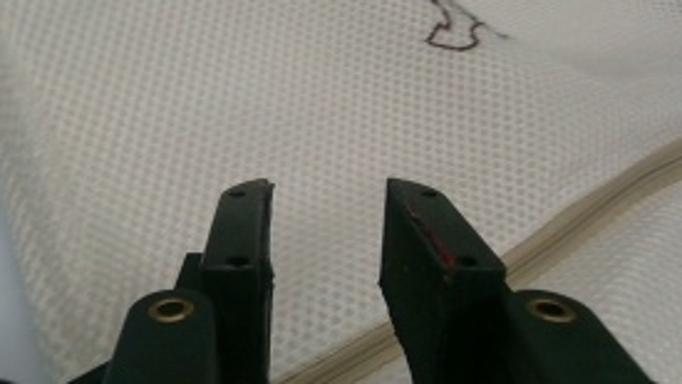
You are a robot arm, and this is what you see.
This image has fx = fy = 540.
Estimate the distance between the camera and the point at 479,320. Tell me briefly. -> Estimated at 8 cm.
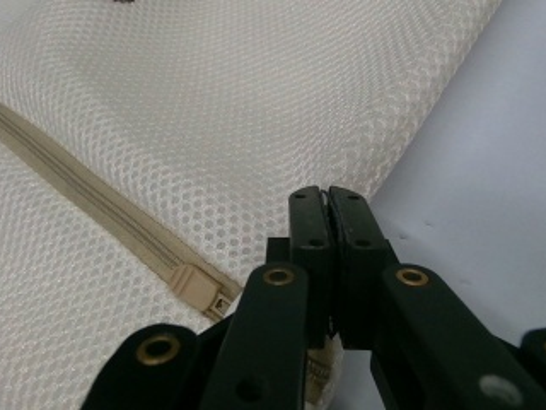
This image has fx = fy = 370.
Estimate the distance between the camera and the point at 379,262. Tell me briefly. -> Estimated at 8 cm.
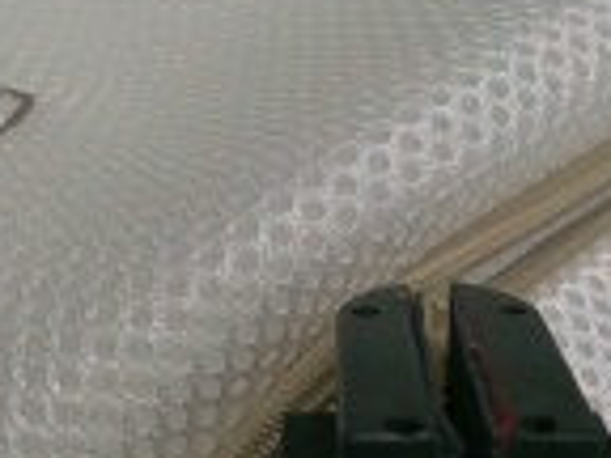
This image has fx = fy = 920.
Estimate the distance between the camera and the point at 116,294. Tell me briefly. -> Estimated at 11 cm.
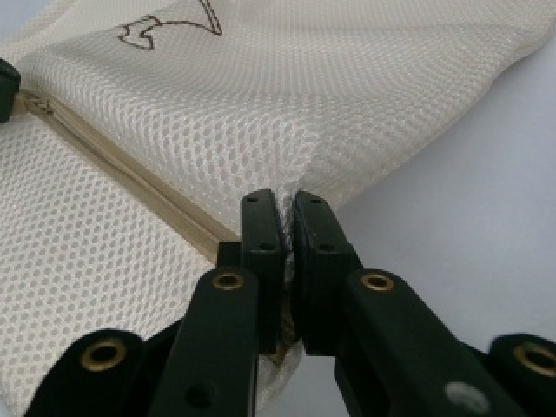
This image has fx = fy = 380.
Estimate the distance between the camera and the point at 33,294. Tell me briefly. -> Estimated at 12 cm.
